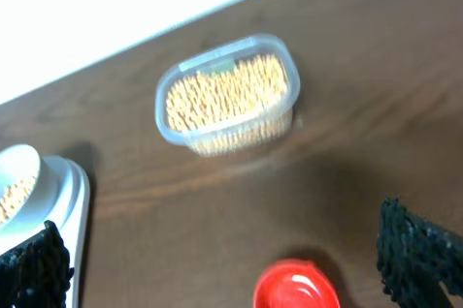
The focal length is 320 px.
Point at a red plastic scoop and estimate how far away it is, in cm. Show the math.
Position in the image: (293, 287)
Edge pixels: (257, 283), (330, 283)
Span in pixels = 330 - 257 = 73 px
Actual span: about 5.6 cm
Depth = focal length * actual span / span in pixels = 320 * 5.6 / 73 = 24.5 cm
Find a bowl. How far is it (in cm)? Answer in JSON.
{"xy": [16, 164], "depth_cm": 42.1}
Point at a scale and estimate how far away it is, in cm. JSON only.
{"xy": [69, 212], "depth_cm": 38.5}
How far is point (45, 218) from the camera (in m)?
0.375
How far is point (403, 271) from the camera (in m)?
0.076
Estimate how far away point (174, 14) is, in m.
0.573
